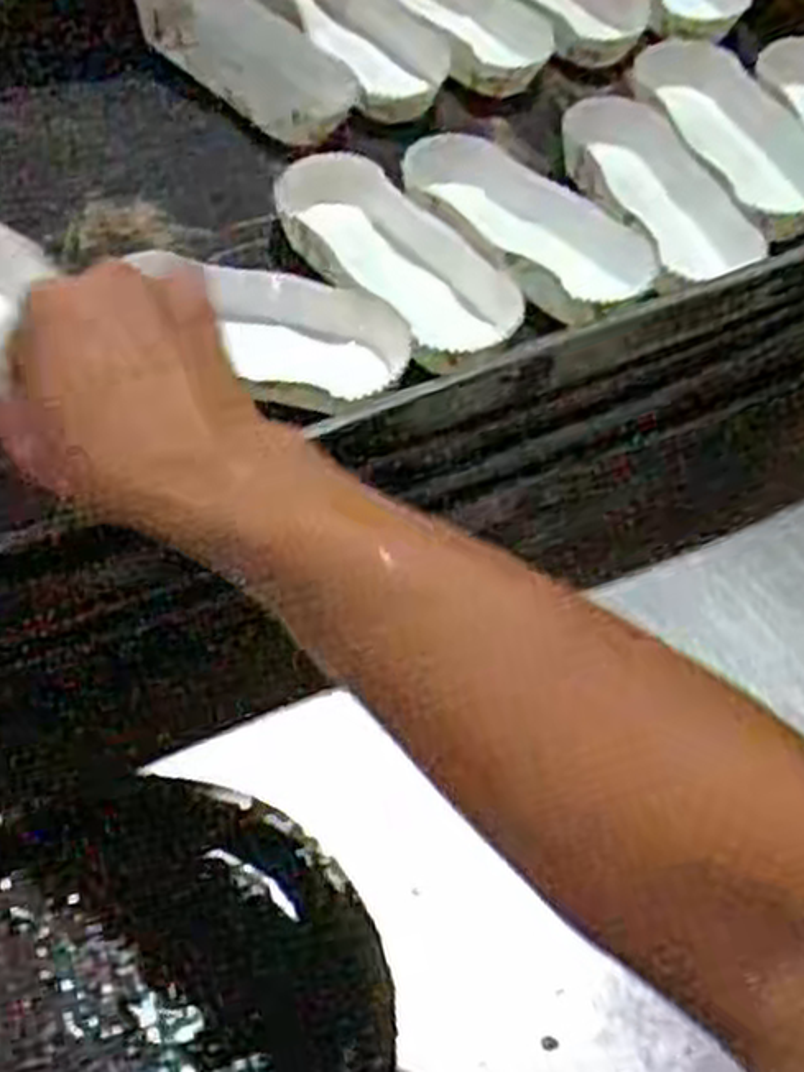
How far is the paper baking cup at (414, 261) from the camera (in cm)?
64.6
